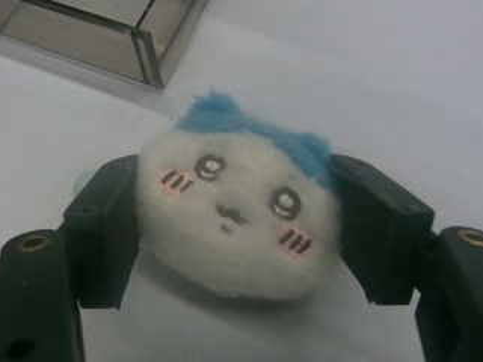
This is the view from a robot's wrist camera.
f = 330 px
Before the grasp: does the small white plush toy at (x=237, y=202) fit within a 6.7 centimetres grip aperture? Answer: yes
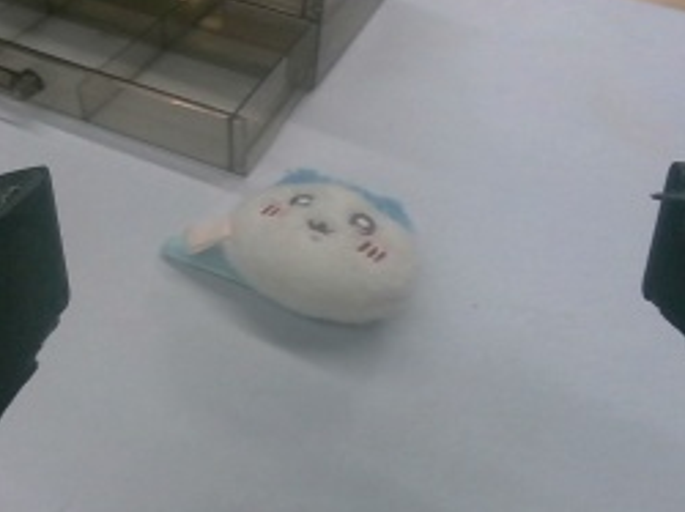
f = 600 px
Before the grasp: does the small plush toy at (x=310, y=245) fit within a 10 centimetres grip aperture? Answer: yes
